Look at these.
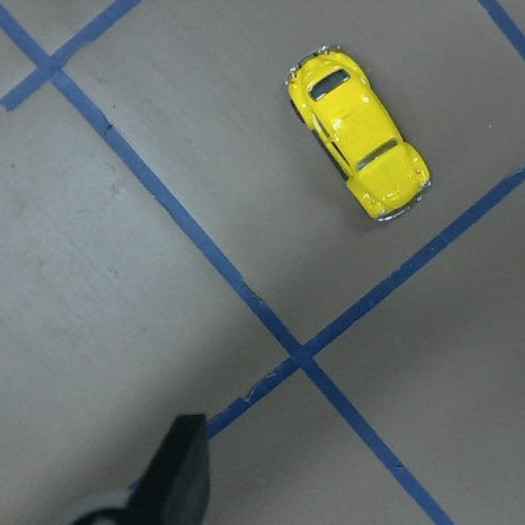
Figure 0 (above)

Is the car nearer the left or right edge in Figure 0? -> right
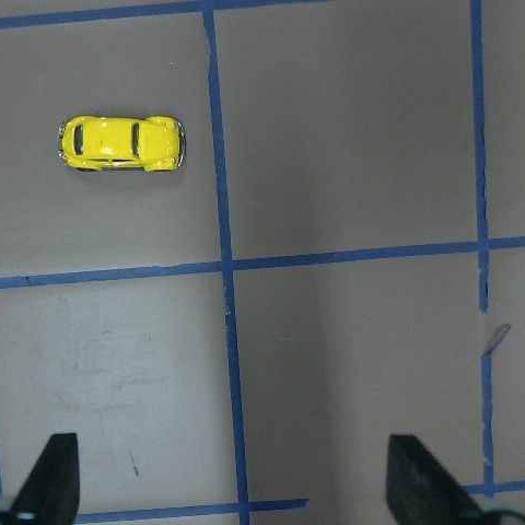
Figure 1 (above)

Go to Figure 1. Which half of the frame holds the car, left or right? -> left
